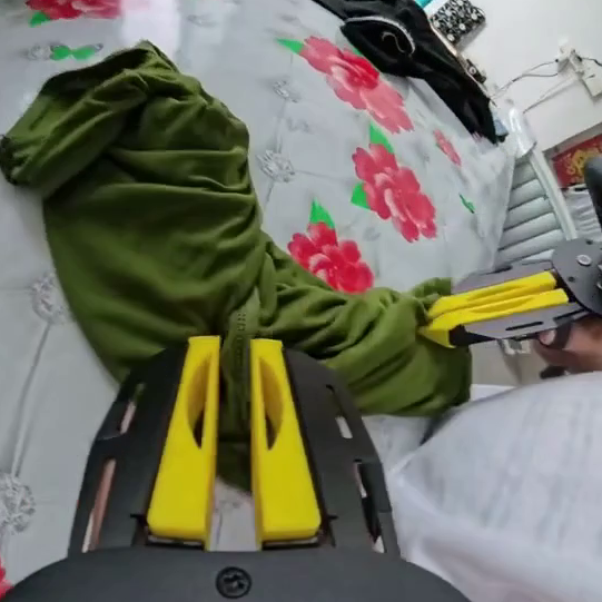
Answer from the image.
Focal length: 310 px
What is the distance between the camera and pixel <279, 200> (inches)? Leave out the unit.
9.4

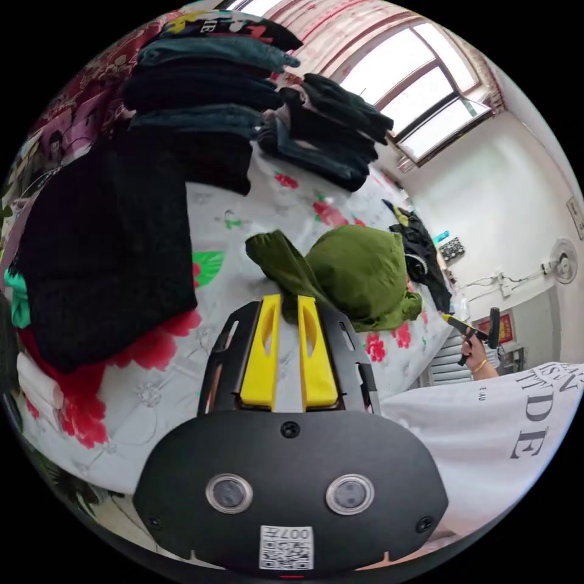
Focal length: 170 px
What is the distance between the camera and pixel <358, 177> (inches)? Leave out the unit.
23.1

